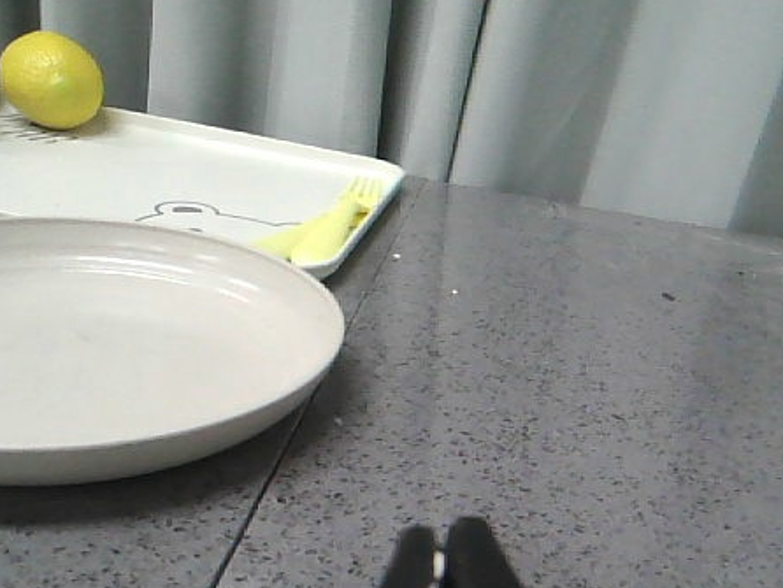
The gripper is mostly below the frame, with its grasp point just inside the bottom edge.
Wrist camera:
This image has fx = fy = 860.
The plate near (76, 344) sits 26.1 centimetres from the gripper's fingertips.
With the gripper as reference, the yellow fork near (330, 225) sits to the left.
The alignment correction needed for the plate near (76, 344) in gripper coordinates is 14.1 centimetres to the left and 4.3 centimetres down.
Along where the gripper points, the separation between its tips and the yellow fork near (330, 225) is 37.8 centimetres.
